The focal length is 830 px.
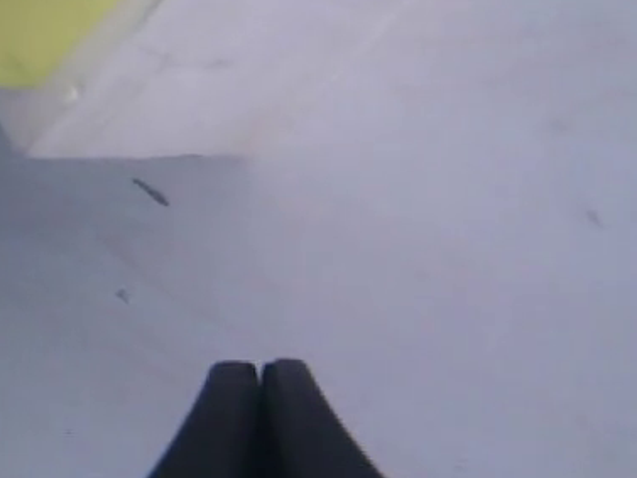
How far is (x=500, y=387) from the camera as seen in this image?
19.1 centimetres

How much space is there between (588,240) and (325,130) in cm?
6.5

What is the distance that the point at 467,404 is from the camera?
195mm

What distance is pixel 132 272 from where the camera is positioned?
0.24m

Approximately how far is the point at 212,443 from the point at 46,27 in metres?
0.07

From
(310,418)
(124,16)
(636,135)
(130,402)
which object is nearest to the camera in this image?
(310,418)

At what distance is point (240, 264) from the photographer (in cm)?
22.0

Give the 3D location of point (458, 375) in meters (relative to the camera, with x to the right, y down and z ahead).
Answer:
(0.032, 0.031, 0.195)

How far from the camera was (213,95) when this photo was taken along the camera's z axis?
0.17 m

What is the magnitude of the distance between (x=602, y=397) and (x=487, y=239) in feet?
0.13

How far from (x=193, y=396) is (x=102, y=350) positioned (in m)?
0.04

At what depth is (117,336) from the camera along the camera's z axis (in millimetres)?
244

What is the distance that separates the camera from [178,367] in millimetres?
234

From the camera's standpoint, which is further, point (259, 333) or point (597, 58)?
point (259, 333)

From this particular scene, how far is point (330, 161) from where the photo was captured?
8.07 inches

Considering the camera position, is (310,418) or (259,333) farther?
(259,333)

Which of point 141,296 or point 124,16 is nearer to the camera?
point 124,16

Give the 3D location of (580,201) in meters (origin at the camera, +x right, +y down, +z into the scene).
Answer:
(0.054, -0.008, 0.179)

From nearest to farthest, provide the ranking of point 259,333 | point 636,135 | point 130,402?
point 636,135 < point 259,333 < point 130,402

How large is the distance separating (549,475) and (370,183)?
75 millimetres

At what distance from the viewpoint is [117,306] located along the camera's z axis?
242 millimetres

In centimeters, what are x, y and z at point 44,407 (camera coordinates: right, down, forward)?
(-8.6, 5.3, 26.1)

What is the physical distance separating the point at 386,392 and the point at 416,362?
0.037ft
